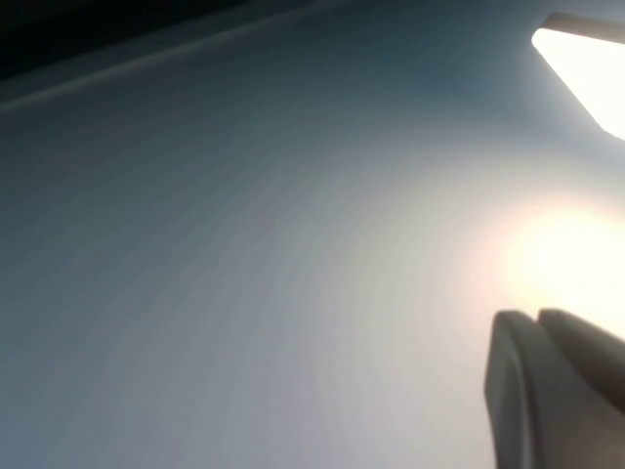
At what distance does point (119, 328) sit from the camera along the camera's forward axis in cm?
105.8

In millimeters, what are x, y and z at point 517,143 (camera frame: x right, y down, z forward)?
(422, -194, 1172)

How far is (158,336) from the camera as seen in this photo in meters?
1.040

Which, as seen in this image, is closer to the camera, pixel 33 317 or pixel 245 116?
pixel 33 317

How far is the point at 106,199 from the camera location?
4.018ft

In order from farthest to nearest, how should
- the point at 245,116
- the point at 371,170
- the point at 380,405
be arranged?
the point at 245,116, the point at 371,170, the point at 380,405

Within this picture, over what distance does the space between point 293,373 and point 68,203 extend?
0.613 m

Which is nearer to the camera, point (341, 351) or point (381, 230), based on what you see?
point (341, 351)

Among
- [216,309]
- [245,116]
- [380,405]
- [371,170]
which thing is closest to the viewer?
[380,405]

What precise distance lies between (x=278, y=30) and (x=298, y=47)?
0.084m

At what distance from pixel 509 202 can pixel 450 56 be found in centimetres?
41.6

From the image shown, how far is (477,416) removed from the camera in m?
0.915

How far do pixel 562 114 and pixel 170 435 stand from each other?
95.9 cm

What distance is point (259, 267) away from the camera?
109.1cm

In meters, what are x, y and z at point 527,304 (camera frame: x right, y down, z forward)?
(0.376, 0.106, 0.995)

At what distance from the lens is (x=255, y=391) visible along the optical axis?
97.0 centimetres

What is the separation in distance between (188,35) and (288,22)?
25.1 cm

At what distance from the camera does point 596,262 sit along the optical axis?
1.017m

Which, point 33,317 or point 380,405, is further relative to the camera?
point 33,317

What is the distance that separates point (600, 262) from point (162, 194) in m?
0.833

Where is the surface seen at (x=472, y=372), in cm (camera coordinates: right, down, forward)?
(27.0, 21.1, 94.9)

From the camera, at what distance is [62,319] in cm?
108.2

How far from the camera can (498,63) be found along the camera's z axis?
129.5 centimetres
